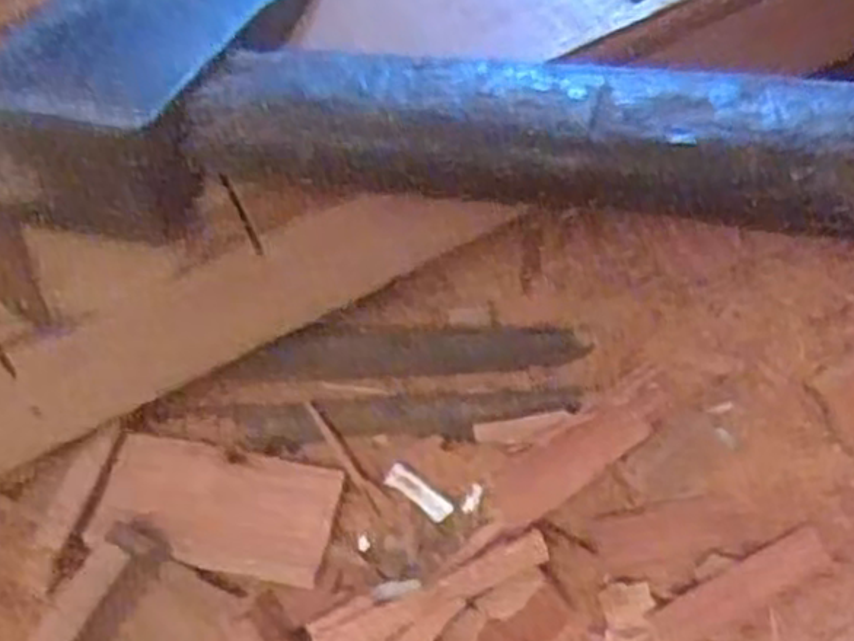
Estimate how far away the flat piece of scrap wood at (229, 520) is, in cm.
28.5
